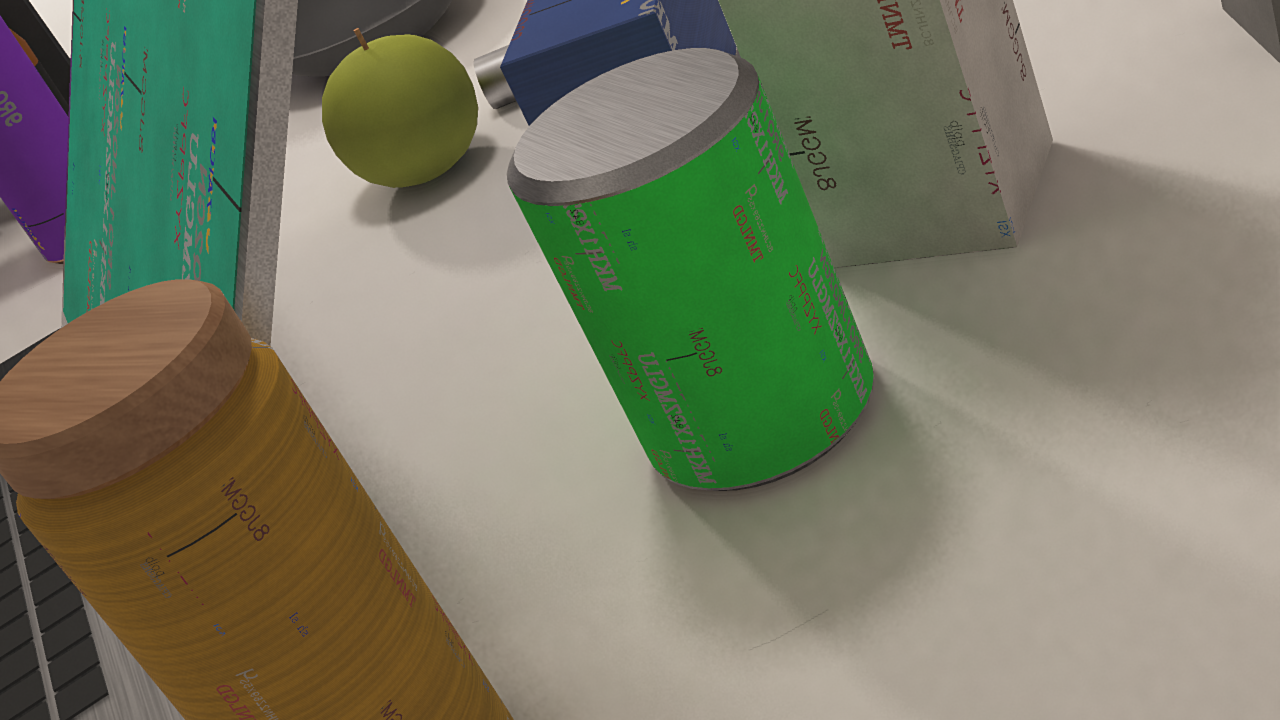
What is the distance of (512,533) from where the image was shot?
1.556 feet

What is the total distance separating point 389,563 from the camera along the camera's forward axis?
34.9 centimetres

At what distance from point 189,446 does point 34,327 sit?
0.52 metres

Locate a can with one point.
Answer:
[695,268]

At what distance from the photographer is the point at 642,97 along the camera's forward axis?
0.42 metres

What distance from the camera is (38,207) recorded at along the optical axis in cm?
81.2

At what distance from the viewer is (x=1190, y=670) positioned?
334mm

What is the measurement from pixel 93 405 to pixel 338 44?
0.59 metres

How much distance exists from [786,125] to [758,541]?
0.469 ft

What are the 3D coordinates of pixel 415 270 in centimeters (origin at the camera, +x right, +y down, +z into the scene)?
(-9.6, -3.8, 65.5)

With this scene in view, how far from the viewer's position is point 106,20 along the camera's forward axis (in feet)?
1.95

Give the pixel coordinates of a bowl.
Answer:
(347, 16)

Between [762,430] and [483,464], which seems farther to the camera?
[483,464]

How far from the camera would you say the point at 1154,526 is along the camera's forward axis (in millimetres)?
372

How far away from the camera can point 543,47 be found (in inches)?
23.45

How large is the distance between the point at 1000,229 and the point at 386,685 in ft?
0.82

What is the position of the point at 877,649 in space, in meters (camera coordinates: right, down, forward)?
(0.058, 0.071, 0.376)

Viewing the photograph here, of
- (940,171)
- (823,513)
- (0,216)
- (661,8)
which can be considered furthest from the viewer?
(0,216)

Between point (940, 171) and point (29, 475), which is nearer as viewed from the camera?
point (29, 475)
